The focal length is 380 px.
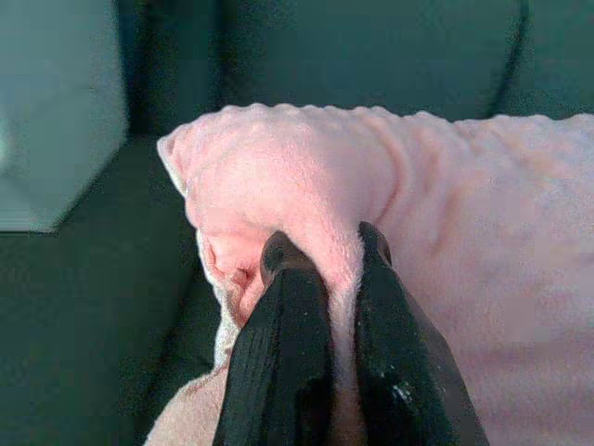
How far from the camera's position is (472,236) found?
0.401 ft

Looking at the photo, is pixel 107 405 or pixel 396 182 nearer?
pixel 396 182

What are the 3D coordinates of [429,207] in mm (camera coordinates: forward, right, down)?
(128, 44, -5)

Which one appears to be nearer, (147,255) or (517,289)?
(517,289)

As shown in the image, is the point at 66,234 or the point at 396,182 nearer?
the point at 396,182

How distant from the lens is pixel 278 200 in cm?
8.9

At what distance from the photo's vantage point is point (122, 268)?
0.429 metres

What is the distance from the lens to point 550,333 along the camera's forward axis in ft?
0.328

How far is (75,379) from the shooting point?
33.5 centimetres

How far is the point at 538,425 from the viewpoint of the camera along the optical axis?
0.086 m

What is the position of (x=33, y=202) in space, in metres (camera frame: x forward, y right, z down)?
(0.377, -0.266, -0.021)

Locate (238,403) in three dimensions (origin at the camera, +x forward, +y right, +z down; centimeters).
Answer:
(5.8, -1.0, 2.8)

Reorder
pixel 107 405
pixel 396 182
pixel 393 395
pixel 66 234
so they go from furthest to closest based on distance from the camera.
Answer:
pixel 66 234 > pixel 107 405 > pixel 396 182 > pixel 393 395

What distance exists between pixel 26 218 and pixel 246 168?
1.294 ft

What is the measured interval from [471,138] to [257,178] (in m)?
0.106

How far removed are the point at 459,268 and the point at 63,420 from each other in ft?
1.145

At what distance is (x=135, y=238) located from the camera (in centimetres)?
46.6

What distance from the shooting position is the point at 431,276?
113 millimetres

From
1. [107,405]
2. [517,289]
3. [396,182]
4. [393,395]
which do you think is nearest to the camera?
[393,395]

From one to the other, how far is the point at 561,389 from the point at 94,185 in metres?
0.528

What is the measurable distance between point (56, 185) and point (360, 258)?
16.89 inches

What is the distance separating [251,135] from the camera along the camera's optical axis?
0.114 metres
